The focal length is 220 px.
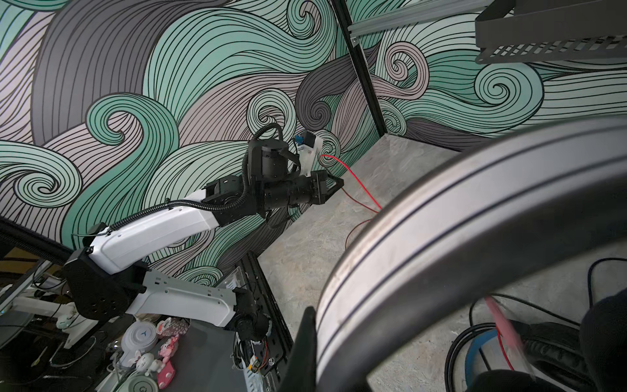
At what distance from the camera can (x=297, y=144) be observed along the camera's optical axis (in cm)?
48.3

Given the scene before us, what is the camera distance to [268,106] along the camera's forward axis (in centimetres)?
72.1

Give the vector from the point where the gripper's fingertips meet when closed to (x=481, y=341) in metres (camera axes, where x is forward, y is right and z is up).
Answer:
(0.291, 0.278, -0.193)

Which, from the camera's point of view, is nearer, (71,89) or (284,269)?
(71,89)

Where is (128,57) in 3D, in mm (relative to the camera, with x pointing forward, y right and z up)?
(521, -460, 299)

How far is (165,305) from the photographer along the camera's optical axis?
429 mm

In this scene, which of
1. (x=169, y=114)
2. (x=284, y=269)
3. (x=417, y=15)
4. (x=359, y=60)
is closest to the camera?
(x=417, y=15)

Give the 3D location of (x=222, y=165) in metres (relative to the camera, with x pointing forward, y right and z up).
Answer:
(0.716, -0.325, 0.084)

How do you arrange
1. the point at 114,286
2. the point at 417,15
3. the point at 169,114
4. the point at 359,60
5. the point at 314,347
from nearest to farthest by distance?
the point at 314,347 < the point at 114,286 < the point at 417,15 < the point at 169,114 < the point at 359,60

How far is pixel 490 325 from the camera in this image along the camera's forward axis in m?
0.385

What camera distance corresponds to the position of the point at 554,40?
0.277 meters

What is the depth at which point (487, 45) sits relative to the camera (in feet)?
1.122

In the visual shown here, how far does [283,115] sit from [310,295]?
54.6 cm

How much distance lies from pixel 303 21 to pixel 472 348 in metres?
0.868

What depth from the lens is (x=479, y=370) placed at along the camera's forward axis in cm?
38.1

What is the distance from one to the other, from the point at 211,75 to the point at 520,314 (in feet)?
2.858

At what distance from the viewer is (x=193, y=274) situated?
79.5cm

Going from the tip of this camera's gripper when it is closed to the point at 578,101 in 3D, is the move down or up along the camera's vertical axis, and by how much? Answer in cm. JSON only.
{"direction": "up", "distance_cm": 21.8}

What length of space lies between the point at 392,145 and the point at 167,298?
814mm

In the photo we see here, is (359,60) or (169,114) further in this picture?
(359,60)

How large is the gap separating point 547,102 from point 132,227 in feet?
2.687

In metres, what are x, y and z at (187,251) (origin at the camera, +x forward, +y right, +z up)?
(0.756, -0.463, -0.188)

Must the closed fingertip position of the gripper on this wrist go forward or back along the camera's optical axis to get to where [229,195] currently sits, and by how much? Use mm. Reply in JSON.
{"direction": "forward", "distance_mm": 283}

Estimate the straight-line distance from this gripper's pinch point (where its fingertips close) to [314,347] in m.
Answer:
0.027

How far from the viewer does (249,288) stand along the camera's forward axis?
2.448ft

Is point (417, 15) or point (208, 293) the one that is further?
point (417, 15)

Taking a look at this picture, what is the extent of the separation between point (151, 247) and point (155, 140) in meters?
0.370
